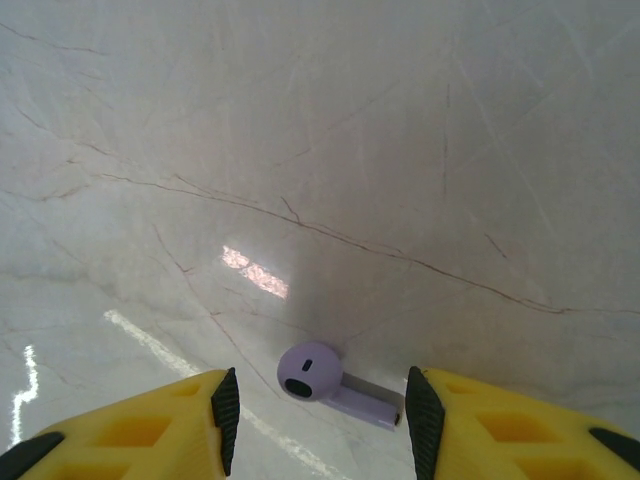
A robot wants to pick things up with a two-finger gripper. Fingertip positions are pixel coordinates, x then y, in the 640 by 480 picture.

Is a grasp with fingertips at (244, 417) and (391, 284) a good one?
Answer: Yes

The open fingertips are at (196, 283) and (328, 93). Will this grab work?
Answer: No

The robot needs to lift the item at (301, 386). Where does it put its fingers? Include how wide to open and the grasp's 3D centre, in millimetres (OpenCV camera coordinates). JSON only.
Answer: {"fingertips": [[265, 420], [393, 316]], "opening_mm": 50, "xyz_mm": [2, 34, 99]}

